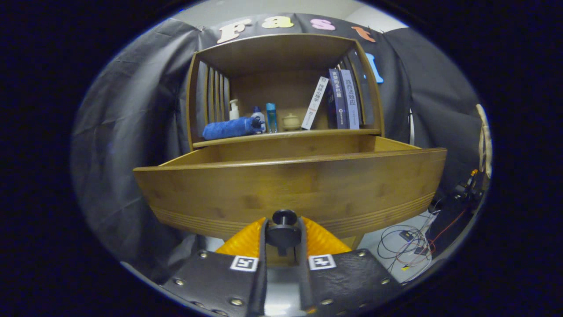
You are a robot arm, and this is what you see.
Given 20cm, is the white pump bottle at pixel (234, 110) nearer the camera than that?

Nope.

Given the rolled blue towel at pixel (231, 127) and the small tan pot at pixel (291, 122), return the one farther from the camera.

The small tan pot.

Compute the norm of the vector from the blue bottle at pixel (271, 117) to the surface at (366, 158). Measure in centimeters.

50.0cm.

